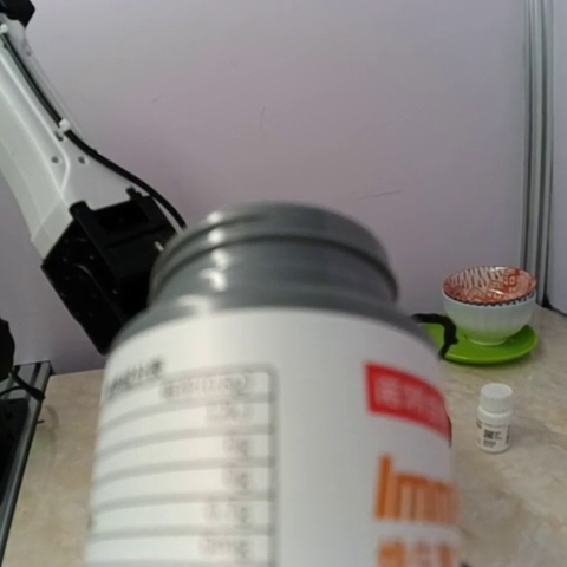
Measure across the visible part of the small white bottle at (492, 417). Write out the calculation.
Physical size ~ 3.0 cm
Opposite edges: (477, 417), (510, 419)
Size in pixels = sqrt((510 - 477)**2 + (419 - 417)**2) = 33 px
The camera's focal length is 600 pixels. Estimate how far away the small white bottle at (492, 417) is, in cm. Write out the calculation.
Distance = focal length * physical size / size in pixels = 600 * 3.0 / 33 = 54.5 cm
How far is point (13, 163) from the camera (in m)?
0.366
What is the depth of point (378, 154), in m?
0.813
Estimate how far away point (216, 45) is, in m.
0.724
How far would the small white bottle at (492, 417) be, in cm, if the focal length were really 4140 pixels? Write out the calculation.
Distance = focal length * physical size / size in pixels = 4140 * 3.0 / 33 = 376.4 cm
